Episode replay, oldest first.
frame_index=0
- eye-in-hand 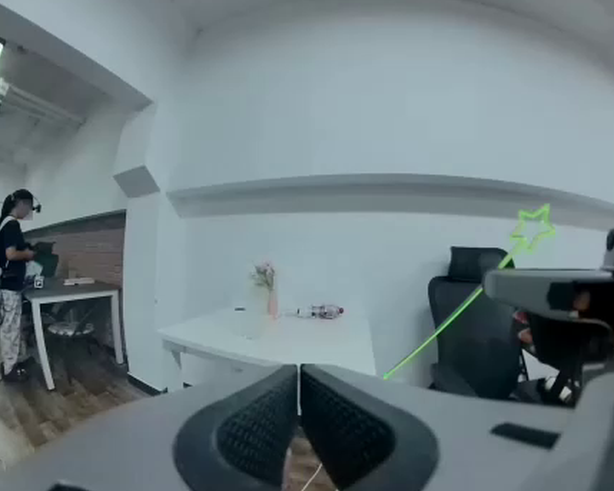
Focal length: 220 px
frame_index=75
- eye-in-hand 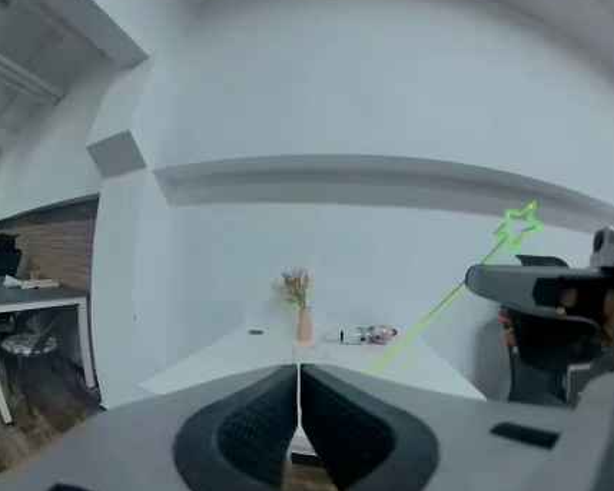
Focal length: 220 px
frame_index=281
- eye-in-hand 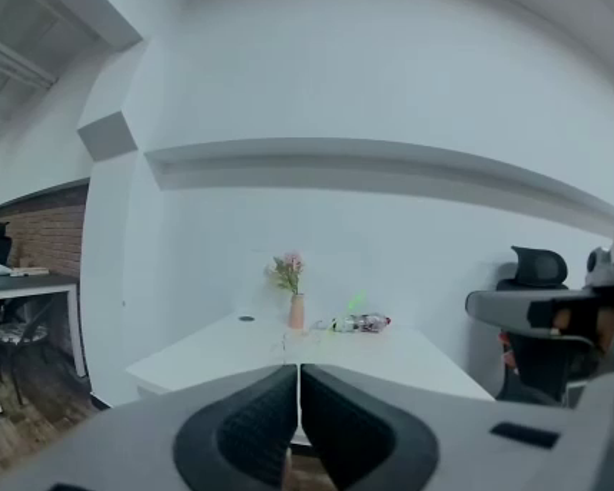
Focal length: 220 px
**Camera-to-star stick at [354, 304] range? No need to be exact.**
87 cm.

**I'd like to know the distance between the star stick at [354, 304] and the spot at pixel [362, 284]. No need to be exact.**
9 cm.

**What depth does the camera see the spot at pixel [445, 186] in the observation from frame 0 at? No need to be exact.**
106 cm.

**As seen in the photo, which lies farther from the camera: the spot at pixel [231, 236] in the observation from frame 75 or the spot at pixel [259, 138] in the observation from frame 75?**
The spot at pixel [231, 236] in the observation from frame 75.

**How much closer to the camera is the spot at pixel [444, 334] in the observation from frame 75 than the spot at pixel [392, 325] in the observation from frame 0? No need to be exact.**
24 cm.

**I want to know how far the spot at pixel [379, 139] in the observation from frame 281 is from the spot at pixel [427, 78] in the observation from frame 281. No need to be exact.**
42 cm.

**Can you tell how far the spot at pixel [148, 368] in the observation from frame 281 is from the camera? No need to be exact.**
37 cm.

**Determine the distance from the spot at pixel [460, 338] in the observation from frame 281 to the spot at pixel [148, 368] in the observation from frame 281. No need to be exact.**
115 cm.

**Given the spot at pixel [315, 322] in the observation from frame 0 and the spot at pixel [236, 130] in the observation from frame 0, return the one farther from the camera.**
The spot at pixel [236, 130] in the observation from frame 0.

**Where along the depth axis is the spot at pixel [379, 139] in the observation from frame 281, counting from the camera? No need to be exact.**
74 cm.

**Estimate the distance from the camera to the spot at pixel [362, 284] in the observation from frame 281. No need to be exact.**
87 cm.

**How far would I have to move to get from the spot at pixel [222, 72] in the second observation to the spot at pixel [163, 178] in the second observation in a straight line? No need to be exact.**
64 cm.

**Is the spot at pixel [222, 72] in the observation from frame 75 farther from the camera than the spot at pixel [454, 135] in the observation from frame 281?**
Yep.

